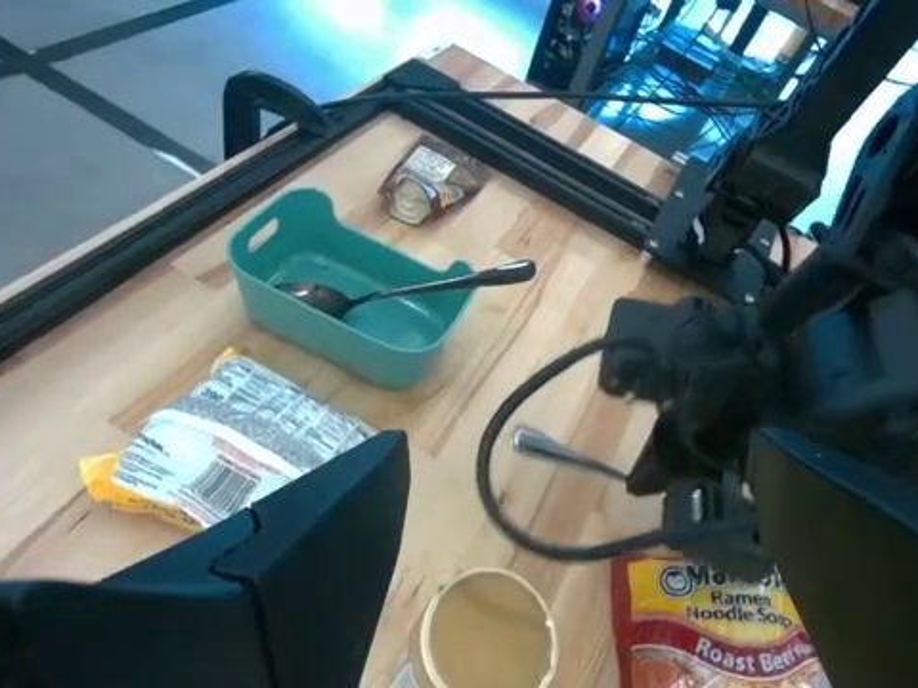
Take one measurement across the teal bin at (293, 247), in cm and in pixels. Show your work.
Actual span ~ 16.2 cm
Opposite edges: (237, 233), (447, 336)
Span in the image = sqrt((447 - 237)**2 + (336 - 233)**2) = 234 px
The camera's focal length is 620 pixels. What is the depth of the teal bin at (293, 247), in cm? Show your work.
Distance = focal length * actual span / span in the image = 620 * 16.2 / 234 = 42.9 cm
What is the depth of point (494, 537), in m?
0.40
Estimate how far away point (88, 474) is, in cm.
32.2
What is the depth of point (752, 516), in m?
0.28
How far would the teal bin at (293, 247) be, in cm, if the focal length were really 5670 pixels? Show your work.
Distance = focal length * actual span / span in the image = 5670 * 16.2 / 234 = 392.5 cm
